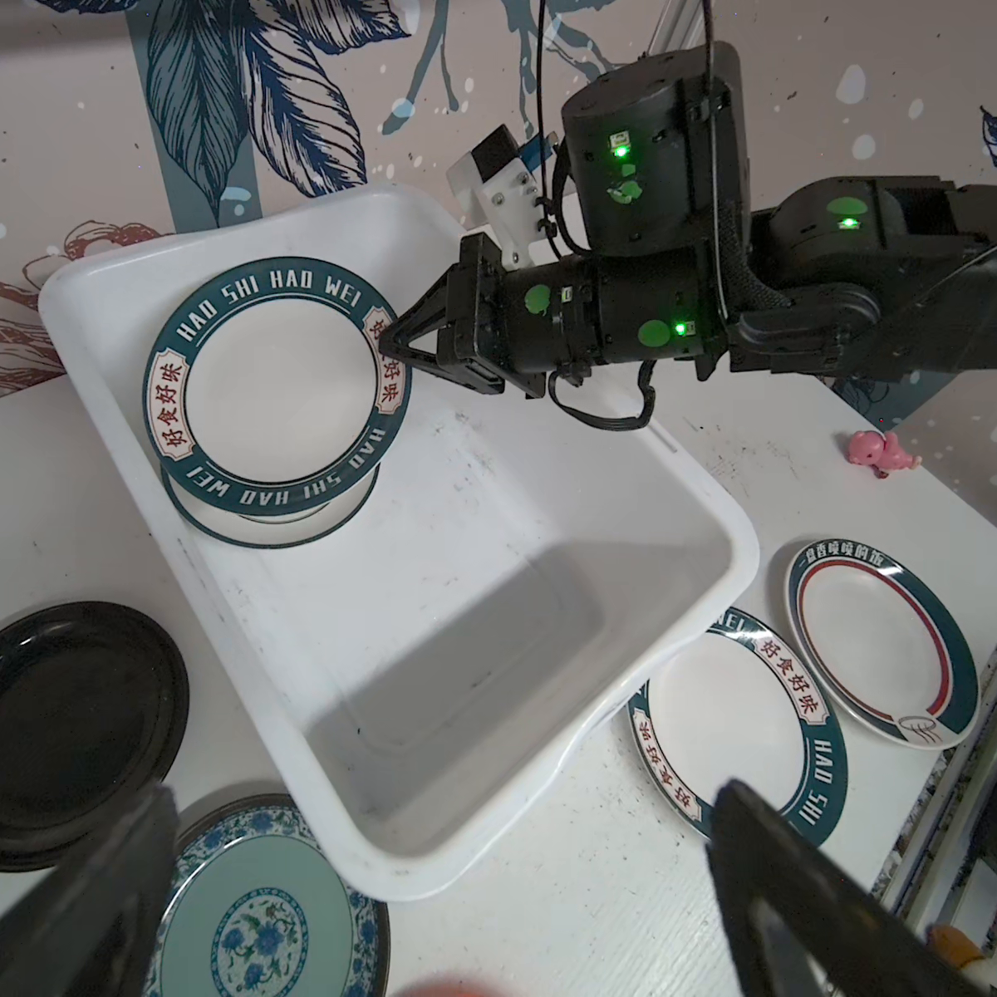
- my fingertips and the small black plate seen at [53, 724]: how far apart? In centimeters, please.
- 38.0 centimeters
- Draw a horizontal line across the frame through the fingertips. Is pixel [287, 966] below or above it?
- below
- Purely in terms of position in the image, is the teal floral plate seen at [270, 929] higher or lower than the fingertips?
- lower
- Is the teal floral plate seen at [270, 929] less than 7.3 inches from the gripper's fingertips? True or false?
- false
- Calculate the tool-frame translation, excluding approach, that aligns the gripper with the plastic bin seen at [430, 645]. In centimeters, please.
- left 0.3 centimeters; down 21.2 centimeters
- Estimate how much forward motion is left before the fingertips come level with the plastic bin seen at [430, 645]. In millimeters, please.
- 278 millimeters
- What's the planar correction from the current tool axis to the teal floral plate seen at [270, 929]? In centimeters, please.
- left 9.9 centimeters; down 28.2 centimeters
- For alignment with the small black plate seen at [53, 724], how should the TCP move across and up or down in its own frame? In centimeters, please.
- left 24.8 centimeters; down 20.5 centimeters
